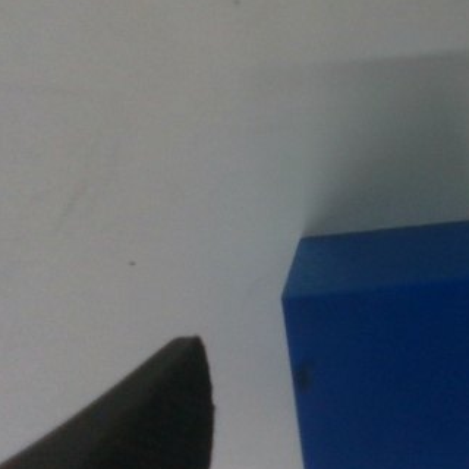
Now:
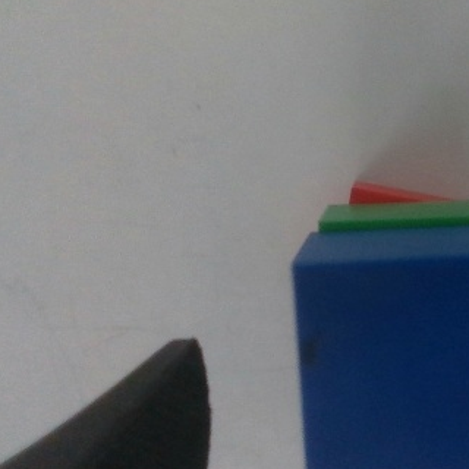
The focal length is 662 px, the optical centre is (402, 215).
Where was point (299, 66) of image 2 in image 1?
out of view
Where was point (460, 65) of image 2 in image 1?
out of view
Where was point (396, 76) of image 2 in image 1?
out of view
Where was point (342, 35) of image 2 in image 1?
out of view
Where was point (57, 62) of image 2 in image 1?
out of view
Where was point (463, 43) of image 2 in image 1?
out of view
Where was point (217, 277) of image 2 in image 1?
out of view
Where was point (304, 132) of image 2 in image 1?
out of view
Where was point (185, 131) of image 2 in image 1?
out of view
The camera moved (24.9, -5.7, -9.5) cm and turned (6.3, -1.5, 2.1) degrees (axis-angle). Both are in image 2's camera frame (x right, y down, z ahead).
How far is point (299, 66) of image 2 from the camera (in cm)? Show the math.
Same point in image 1: out of view, so can't triangulate
Estimated depth ≈ 26.1 cm
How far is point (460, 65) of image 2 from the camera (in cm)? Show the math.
Same point in image 1: out of view, so can't triangulate
Estimated depth ≈ 26.4 cm
